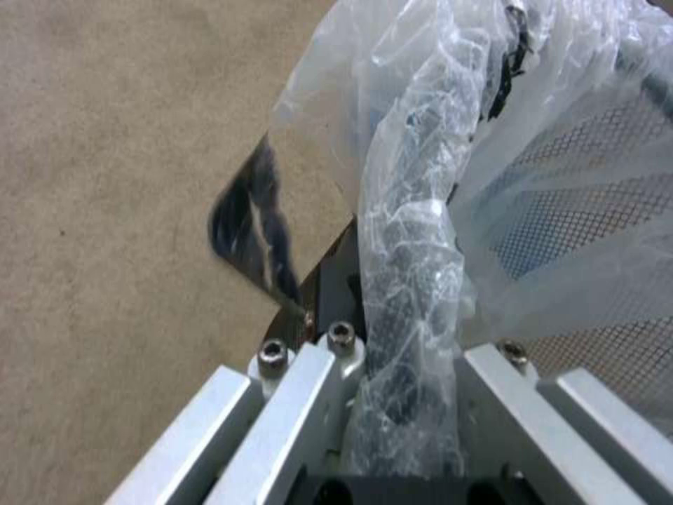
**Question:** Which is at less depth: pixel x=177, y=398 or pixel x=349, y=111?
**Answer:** Pixel x=349, y=111

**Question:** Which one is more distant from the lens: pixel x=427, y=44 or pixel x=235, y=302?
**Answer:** Pixel x=235, y=302

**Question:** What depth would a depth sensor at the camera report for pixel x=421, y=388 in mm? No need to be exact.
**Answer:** Approximately 92 mm

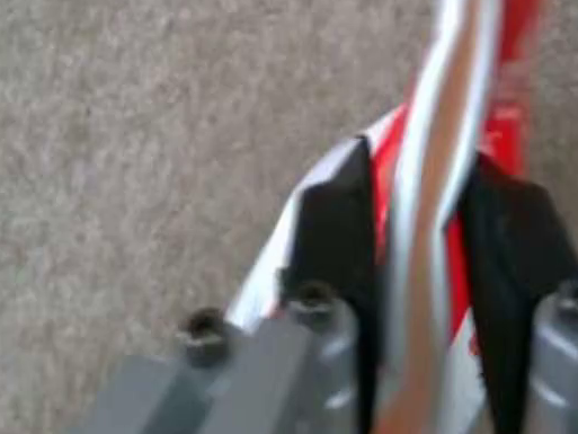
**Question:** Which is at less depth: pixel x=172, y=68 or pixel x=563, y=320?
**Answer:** Pixel x=563, y=320

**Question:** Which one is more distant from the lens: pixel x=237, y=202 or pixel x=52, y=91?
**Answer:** Pixel x=52, y=91

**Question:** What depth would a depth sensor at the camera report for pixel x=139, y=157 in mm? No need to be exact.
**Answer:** Approximately 247 mm

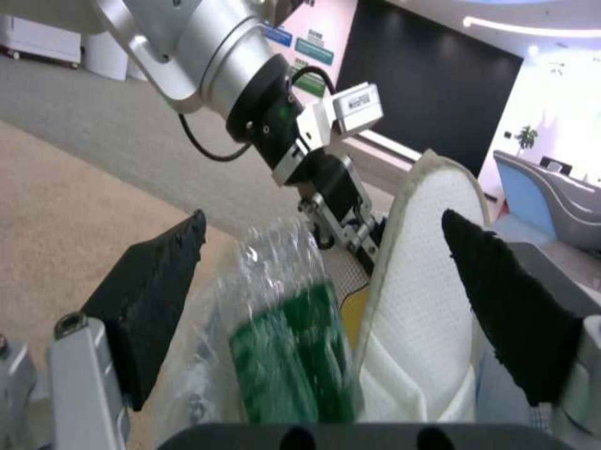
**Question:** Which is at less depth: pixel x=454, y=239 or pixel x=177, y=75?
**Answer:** Pixel x=454, y=239

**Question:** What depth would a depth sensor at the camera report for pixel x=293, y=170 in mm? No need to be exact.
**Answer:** Approximately 231 mm

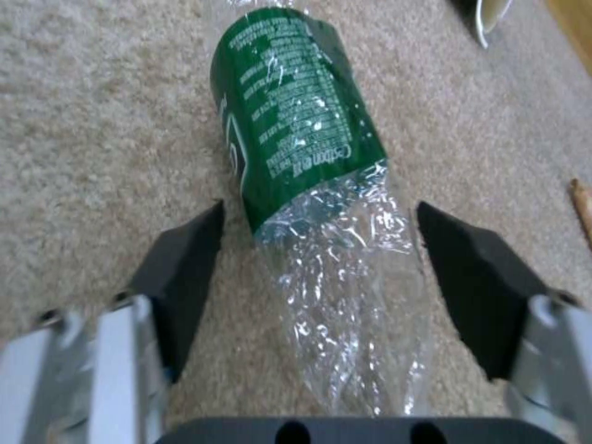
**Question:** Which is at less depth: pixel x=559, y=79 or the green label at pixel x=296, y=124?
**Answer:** The green label at pixel x=296, y=124

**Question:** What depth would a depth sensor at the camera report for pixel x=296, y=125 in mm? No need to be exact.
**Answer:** Approximately 122 mm

